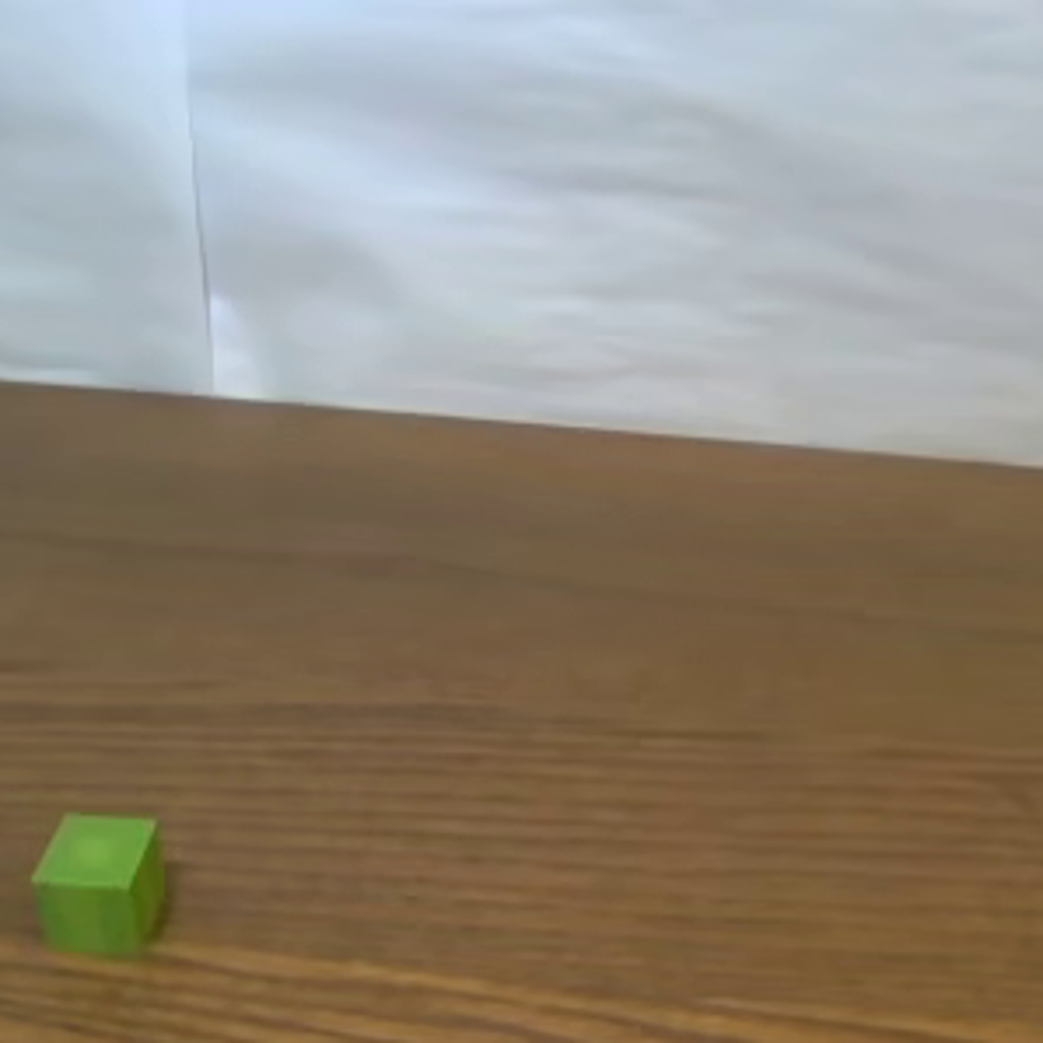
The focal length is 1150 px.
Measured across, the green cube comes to 3.3 centimetres.
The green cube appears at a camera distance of 30.4 centimetres.
